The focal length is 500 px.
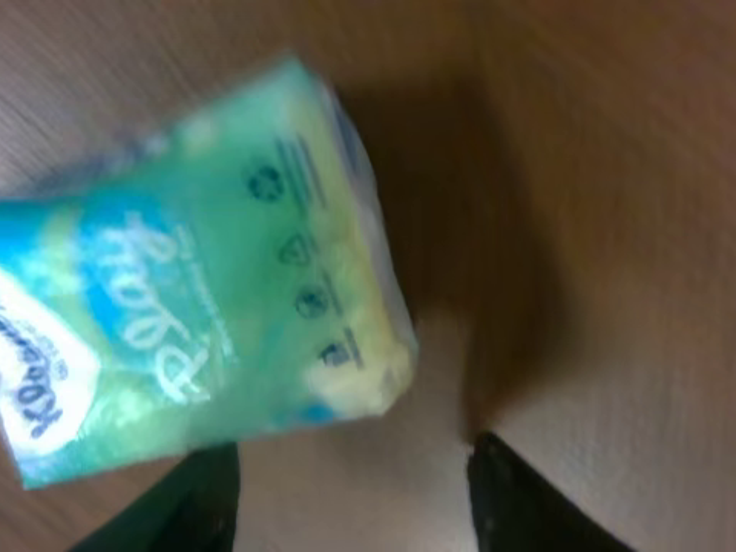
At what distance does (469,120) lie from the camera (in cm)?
8.9

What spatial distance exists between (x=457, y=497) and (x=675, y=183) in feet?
0.246

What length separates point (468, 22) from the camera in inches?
3.36

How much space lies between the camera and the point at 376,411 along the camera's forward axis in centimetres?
7.5

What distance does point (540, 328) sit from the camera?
9.6 cm

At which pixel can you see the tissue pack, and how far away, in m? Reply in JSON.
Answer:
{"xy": [174, 292], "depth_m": 0.071}

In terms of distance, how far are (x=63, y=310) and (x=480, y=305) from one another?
0.072m

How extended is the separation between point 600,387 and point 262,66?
0.291 feet

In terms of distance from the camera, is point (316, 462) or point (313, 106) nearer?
point (313, 106)

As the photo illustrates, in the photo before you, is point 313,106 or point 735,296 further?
point 735,296

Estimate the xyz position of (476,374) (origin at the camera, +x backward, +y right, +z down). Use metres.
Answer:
(-0.100, 0.022, 0.020)

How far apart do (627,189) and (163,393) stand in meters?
0.085

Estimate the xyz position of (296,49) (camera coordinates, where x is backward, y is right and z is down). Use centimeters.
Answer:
(-9.0, -1.3, -4.1)

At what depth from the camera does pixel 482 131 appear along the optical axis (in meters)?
0.089

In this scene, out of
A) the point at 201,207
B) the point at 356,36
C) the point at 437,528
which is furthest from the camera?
the point at 437,528

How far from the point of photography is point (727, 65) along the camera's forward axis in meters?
0.082

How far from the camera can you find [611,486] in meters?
0.102

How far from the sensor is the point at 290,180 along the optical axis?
67 mm
